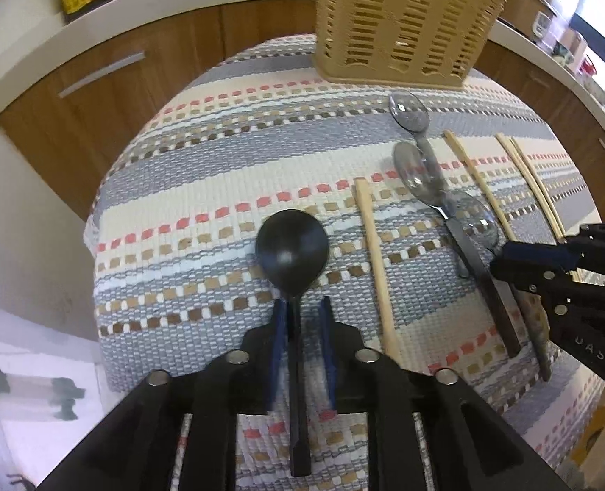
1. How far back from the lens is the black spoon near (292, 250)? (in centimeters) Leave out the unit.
12.7
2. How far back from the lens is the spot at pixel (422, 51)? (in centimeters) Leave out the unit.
18.2
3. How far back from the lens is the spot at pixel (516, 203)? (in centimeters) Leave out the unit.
17.1
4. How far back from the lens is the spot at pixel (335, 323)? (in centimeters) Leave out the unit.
10.2
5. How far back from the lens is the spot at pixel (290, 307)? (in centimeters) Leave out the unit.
12.3
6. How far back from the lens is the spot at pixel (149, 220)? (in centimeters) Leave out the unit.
14.9
